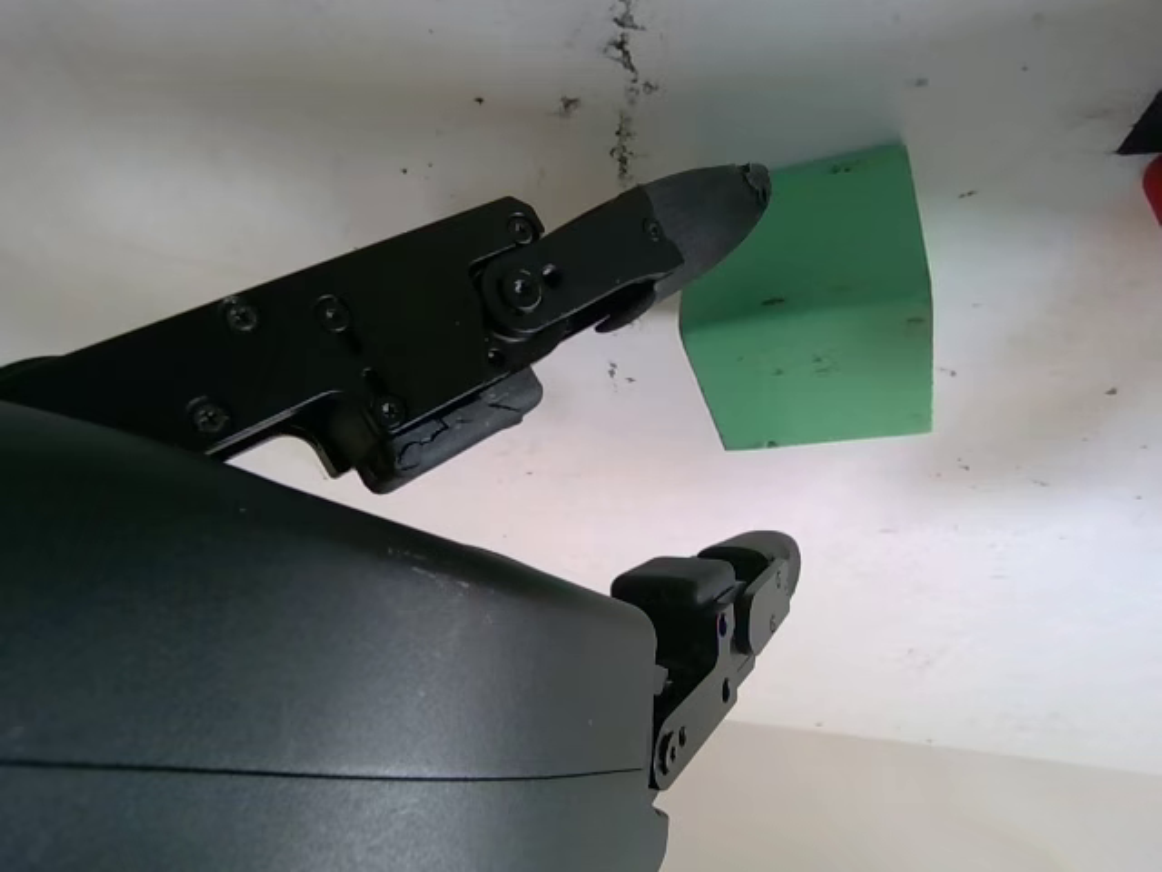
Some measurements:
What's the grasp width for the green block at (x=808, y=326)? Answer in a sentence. The green block at (x=808, y=326) is approximately 1.8 inches in width.
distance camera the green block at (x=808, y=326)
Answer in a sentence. The green block at (x=808, y=326) sits 5.2 inches from the camera.
